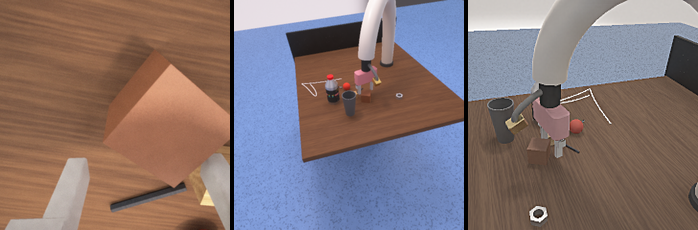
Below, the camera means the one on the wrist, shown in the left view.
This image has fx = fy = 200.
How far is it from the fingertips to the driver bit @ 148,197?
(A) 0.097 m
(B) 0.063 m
(B) 0.063 m
